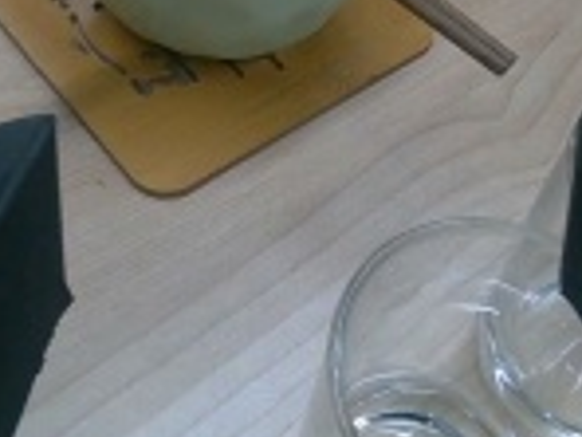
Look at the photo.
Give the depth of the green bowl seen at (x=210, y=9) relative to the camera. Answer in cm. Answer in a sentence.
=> Relative to the camera, the green bowl seen at (x=210, y=9) sits at a depth of 25.9 centimeters.
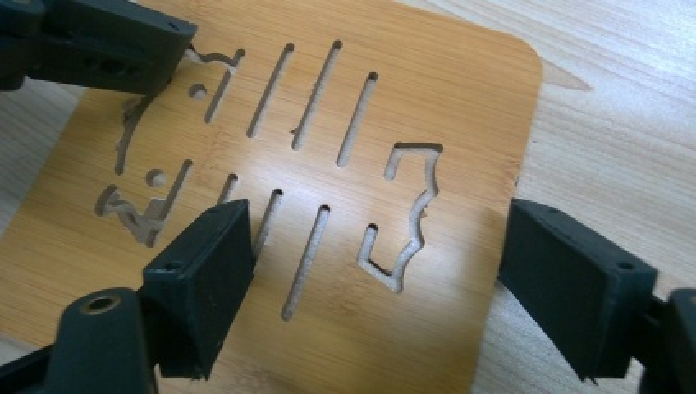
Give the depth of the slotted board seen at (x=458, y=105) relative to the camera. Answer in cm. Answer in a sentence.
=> Relative to the camera, the slotted board seen at (x=458, y=105) sits at a depth of 11.7 centimeters.
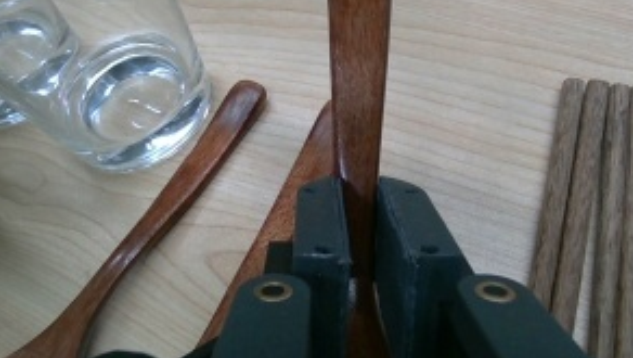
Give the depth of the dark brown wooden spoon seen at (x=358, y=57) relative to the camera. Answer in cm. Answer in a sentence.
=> Relative to the camera, the dark brown wooden spoon seen at (x=358, y=57) sits at a depth of 8.7 centimeters.
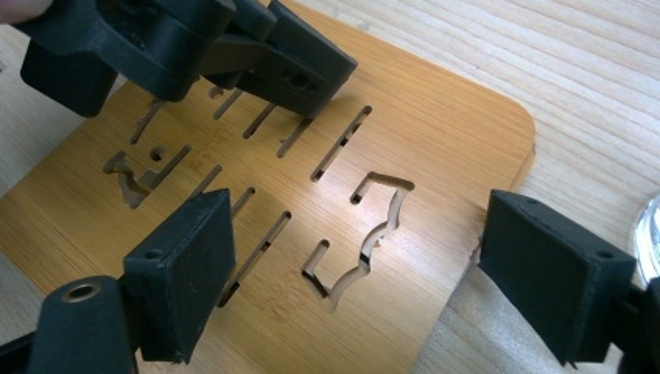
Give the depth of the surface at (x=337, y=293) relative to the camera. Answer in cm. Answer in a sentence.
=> Relative to the camera, the surface at (x=337, y=293) sits at a depth of 10.1 centimeters.
